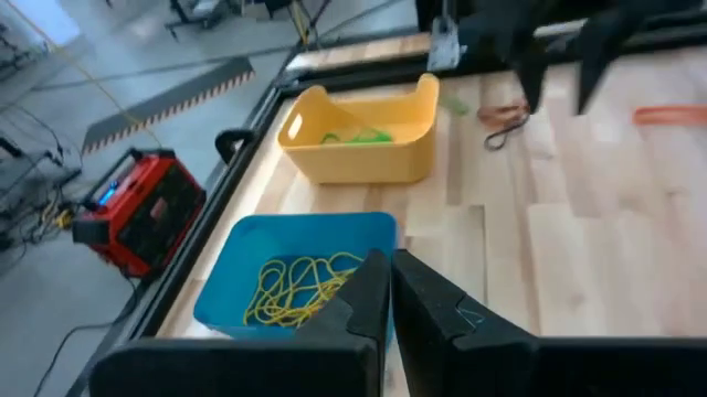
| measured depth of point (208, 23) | 3.95 metres. |
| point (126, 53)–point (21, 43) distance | 1.65 metres. |
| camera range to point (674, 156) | 0.39 metres. |
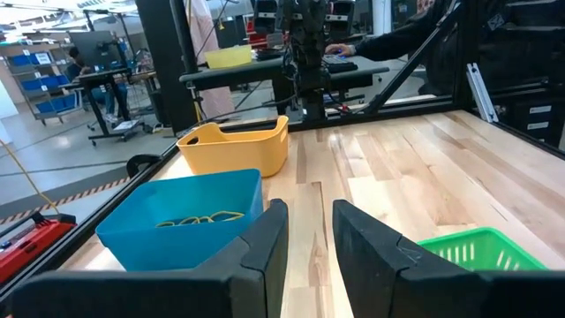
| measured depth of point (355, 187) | 0.45 metres. |
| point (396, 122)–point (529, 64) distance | 0.35 metres. |
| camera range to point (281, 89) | 1.10 metres. |
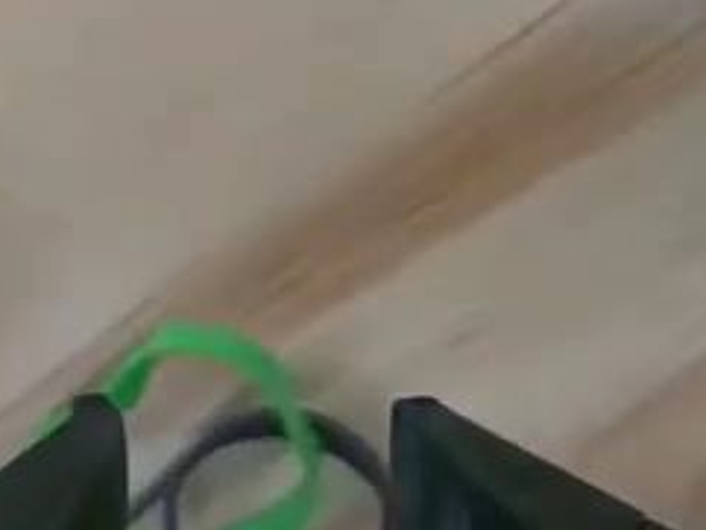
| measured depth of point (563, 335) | 0.14 metres. |
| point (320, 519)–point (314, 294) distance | 0.04 metres. |
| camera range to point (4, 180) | 0.13 metres. |
